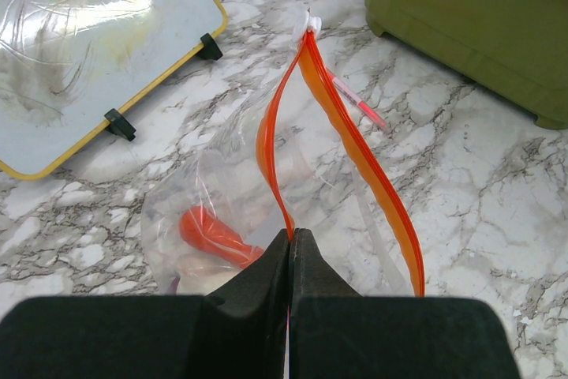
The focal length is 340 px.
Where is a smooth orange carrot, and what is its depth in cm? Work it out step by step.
Location: (210, 235)
Endpoints: (209, 253), (228, 226)
Size in pixels = √((228 - 209)² + (253 - 226)²) = 33 px
Physical size ≈ 3.1 cm
Distance from the camera = focal length × physical size / size in pixels = 340 × 3.1 / 33 = 31.9 cm
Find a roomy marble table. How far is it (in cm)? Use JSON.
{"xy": [525, 198], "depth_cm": 38.9}
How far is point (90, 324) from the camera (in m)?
0.032
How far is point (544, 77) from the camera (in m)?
0.383
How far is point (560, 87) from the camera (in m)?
0.382
